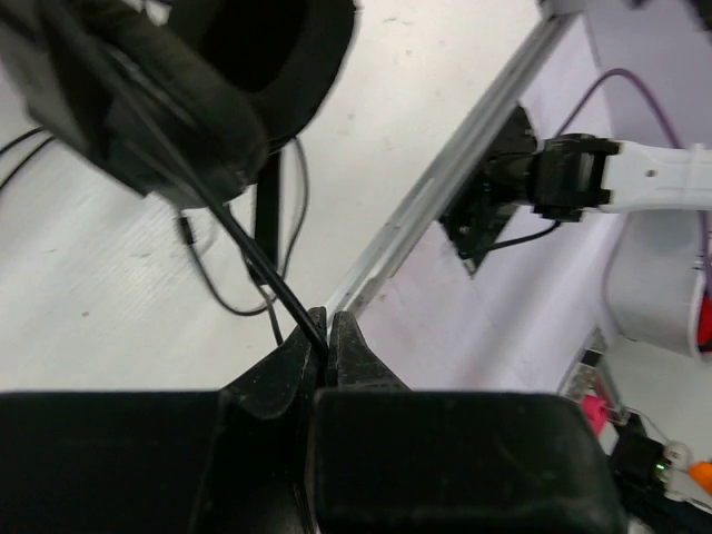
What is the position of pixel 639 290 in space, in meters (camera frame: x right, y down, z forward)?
(0.515, 0.035, 0.764)

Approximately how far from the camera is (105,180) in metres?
0.294

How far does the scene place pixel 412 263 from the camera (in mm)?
485

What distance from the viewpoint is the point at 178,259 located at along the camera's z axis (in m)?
0.333

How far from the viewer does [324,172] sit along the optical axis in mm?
399

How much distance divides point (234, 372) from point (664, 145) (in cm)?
74.8

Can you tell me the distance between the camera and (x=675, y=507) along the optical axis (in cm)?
86.4

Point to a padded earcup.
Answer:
[229, 106]

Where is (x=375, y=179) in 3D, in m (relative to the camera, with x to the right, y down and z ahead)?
(0.028, -0.091, 0.437)

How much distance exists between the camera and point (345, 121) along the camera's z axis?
40.4 cm

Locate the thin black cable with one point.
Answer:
(254, 258)

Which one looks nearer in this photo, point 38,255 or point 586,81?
point 38,255

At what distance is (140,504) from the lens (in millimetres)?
29

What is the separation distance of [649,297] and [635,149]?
478mm

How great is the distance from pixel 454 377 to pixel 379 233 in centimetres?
24.3

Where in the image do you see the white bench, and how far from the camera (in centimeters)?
[100, 289], 30.3 centimeters

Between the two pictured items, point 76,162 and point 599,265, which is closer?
point 76,162

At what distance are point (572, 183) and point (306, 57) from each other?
32.9cm

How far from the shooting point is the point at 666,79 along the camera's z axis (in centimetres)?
61.5

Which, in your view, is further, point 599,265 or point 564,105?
point 599,265
